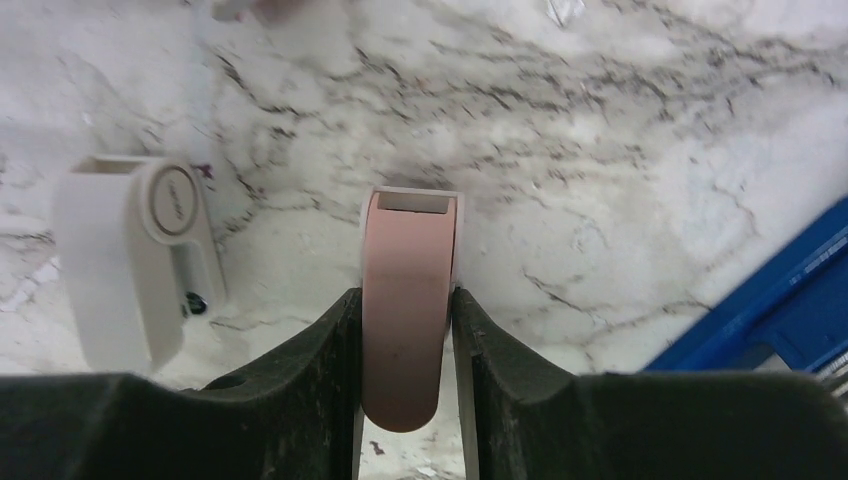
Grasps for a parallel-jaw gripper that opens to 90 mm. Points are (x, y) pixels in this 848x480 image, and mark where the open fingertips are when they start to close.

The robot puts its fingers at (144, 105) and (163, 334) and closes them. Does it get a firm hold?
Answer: Yes

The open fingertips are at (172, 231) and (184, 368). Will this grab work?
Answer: No

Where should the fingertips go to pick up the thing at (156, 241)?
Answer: [[112, 122], [206, 333]]

